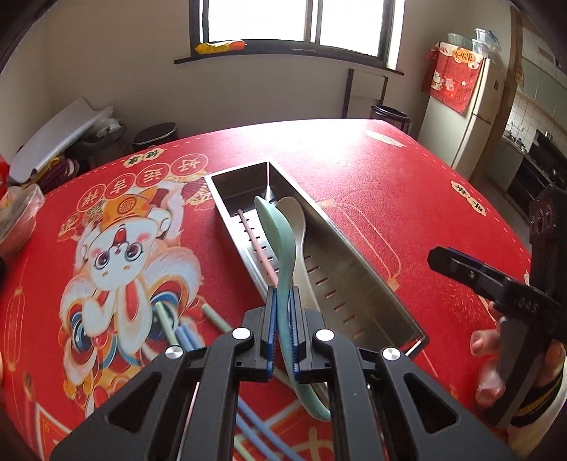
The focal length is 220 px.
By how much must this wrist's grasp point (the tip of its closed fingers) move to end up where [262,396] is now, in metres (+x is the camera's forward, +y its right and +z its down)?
(0.009, -0.015, 0.092)

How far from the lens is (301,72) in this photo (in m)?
0.999

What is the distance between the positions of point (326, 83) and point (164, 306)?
1.416 m

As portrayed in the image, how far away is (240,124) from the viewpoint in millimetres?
1116

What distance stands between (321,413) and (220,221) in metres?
0.231

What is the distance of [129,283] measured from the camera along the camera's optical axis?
197 millimetres

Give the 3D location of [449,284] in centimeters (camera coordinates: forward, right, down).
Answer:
(20.8, 20.8, 6.0)

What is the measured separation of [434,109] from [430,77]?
0.945 ft

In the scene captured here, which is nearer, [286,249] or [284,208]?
[286,249]

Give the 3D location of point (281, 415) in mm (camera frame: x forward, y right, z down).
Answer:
(129, 0, 140)

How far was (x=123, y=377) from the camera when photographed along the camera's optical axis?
0.130 metres

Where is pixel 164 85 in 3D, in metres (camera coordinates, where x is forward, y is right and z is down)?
(0.786, -0.587, -0.755)

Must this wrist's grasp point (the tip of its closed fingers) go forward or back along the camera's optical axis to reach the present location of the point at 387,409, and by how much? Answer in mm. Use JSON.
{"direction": "back", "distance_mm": 82}

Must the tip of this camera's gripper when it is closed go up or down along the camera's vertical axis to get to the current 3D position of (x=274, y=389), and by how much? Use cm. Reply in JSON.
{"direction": "down", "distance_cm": 8.7}

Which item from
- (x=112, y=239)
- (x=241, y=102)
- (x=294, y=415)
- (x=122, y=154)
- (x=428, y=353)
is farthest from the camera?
(x=241, y=102)

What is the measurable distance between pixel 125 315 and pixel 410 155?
60.3 centimetres

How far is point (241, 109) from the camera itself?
105.0 cm

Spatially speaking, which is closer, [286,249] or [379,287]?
[286,249]

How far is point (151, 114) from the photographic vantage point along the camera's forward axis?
85.8cm

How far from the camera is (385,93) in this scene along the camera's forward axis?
1.243 meters

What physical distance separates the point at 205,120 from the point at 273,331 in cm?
122.1

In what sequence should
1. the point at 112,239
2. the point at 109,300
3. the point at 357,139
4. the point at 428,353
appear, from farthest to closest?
the point at 357,139
the point at 112,239
the point at 109,300
the point at 428,353

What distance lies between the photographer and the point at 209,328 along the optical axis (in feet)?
0.578

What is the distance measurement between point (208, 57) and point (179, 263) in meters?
1.094

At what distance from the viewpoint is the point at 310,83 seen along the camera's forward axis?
1.066 metres

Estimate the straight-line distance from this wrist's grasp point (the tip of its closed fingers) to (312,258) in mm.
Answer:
106

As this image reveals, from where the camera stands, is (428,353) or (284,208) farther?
(284,208)
